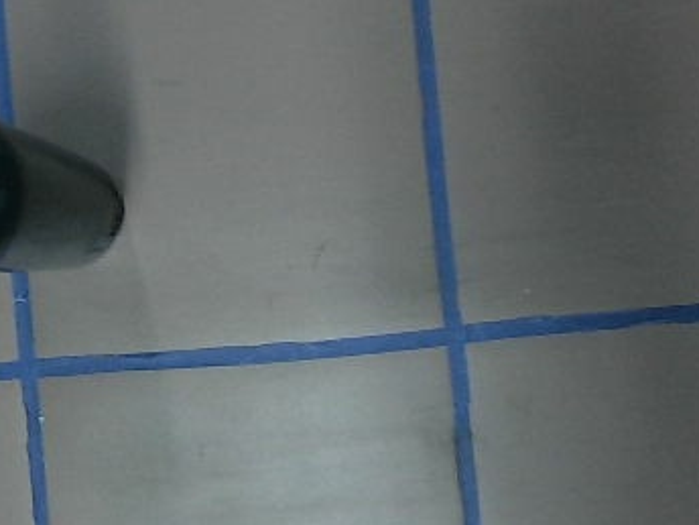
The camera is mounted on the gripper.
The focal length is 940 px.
Please determine how far apart the surface at x=541, y=232 and the surface at x=494, y=257 are. (Unit: m) A rough figure will do. Use a full sentence.
Answer:
In the real scene, the surface at x=541, y=232 and the surface at x=494, y=257 are separated by 0.03 m, point to point.
Tell me the distance from the viewpoint to the surface at x=494, y=257. (Unit: m) A rough figure will do. Use a full sentence.
Answer:
The distance from the camera to the surface at x=494, y=257 comes out to 0.51 m.
how far is the surface at x=267, y=228 from the surface at x=100, y=228 in real life
(Unit: m) A rough figure will do. Use a full sentence.
Answer:
As the crow flies, the surface at x=100, y=228 to the surface at x=267, y=228 is 0.09 m.
